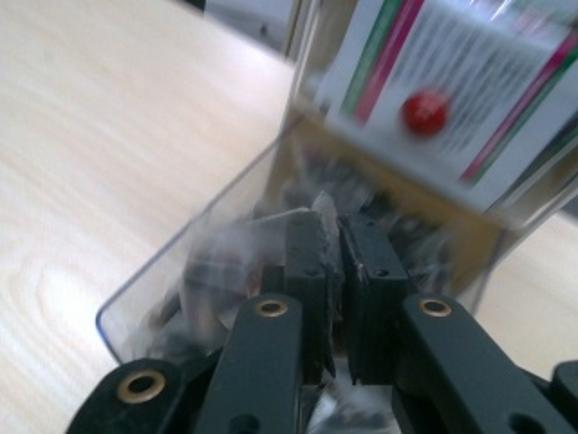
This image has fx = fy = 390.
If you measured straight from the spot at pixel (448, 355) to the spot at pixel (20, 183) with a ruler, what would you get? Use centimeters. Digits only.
27.3
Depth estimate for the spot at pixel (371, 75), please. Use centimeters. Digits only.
15.2
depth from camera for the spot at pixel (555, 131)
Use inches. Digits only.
5.3
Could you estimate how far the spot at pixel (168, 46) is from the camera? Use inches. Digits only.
15.6
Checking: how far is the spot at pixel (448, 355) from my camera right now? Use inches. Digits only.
2.4
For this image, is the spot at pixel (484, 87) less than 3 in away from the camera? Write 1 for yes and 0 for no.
0
